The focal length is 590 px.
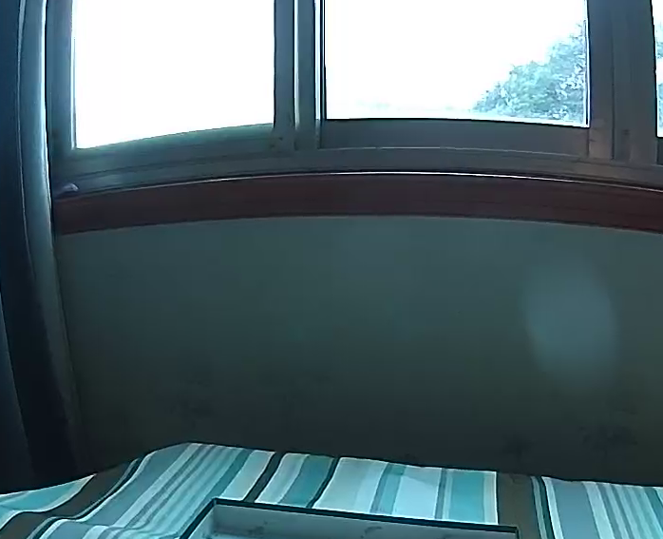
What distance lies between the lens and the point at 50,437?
3.388ft

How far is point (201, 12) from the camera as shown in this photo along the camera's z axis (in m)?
1.09

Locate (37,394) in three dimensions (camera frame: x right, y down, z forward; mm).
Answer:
(-576, 213, 1013)

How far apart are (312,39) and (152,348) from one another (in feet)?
2.16

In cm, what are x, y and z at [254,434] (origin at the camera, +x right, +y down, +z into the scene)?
(-14.8, 30.9, 106.1)

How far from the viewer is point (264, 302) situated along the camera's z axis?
3.331 feet

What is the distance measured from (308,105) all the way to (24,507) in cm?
81.3

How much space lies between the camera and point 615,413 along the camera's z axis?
90.0 cm

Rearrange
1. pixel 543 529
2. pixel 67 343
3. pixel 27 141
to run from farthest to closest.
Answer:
pixel 67 343
pixel 27 141
pixel 543 529

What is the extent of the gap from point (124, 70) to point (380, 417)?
2.919 ft

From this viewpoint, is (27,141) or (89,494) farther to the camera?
(27,141)

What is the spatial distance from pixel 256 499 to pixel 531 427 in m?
0.51

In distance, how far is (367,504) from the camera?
0.64 m

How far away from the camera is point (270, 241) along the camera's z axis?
1.00 meters

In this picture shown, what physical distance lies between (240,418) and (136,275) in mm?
340

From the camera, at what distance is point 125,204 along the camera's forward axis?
1047mm

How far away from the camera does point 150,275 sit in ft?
3.47

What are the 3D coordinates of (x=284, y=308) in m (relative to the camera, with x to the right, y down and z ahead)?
(-0.081, 0.067, 1.009)

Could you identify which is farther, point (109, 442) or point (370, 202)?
point (109, 442)

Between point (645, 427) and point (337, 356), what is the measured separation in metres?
0.56

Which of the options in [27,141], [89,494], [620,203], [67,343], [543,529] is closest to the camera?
[543,529]

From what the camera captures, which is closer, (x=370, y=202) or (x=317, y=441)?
(x=370, y=202)

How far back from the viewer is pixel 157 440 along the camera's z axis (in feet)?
3.65
